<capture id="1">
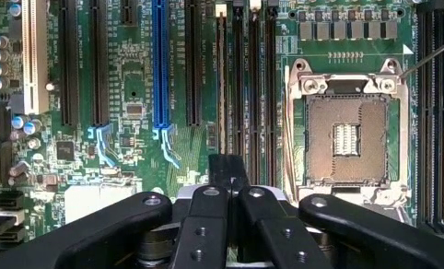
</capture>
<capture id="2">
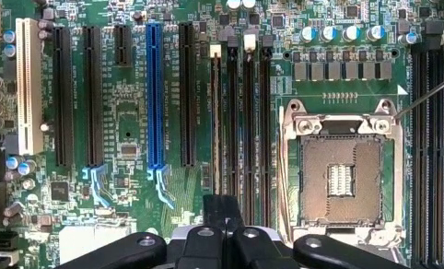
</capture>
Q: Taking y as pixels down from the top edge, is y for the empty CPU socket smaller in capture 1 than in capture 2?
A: yes
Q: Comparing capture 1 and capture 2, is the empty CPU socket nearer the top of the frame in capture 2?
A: no
